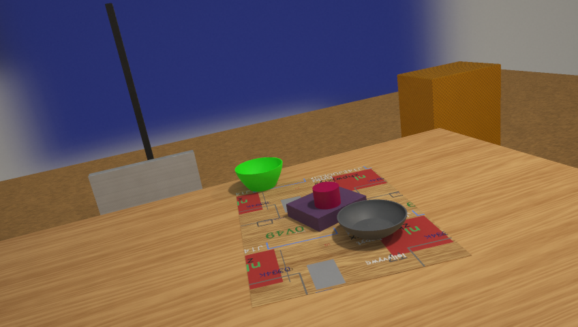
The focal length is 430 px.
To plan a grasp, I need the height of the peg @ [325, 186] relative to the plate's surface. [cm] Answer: 3 centimetres
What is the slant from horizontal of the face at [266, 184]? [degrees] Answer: 61°
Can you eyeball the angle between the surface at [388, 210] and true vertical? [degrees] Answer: 41°
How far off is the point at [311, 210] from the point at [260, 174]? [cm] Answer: 16 centimetres
